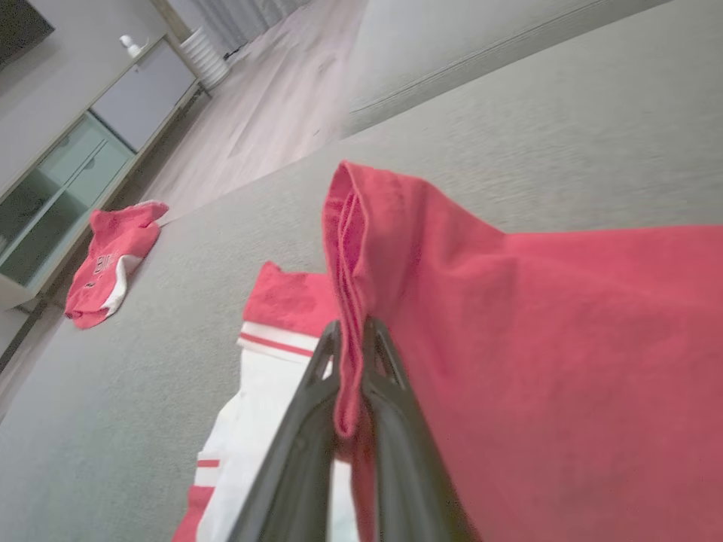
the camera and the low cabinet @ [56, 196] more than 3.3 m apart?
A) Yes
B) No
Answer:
B
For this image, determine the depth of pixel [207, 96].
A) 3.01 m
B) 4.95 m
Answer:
A
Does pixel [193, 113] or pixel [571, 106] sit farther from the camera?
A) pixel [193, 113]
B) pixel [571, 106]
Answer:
A
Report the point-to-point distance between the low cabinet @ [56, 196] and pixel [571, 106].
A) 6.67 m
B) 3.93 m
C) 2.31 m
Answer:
C
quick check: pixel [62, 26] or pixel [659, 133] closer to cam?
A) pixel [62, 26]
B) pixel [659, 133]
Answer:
B
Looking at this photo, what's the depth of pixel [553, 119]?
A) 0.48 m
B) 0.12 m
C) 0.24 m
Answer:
C
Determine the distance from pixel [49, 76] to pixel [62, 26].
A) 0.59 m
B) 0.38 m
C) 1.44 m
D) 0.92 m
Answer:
B
